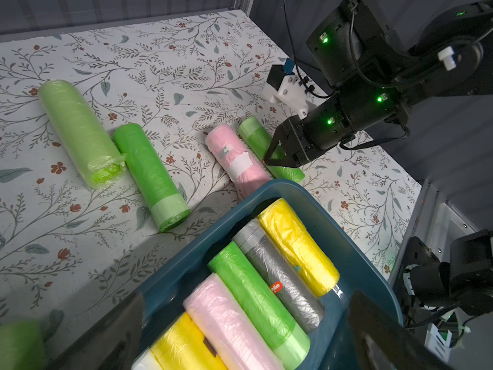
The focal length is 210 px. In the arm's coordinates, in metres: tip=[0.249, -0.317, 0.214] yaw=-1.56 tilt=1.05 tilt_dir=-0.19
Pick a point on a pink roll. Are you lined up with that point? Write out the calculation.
Pink roll: pixel (213, 309)
Going straight down, the gripper lands at: (199, 311)
Offset right in the picture ≈ 0.014 m
Offset up in the picture ≈ 0.002 m
Picture right, in the arm's axes = (cos(yaw), sin(yaw)) = (cos(-1.56), sin(-1.56)) = (0.011, -1.000)
Picture up, in the arm's axes = (-sin(yaw), cos(yaw)) = (1.000, 0.011)
Move = offset right × picture right + offset up × picture up = 0.014 × (0.011, -1.000) + 0.002 × (1.000, 0.011) = (0.002, -0.014) m
New position = tip + move = (0.249, -0.317) + (0.002, -0.014) = (0.251, -0.331) m
Distance to move = √(0.002² + (-0.014)²) = 0.014 m
Lined up (within 0.02 m)? 0.014 < 0.02, so yes
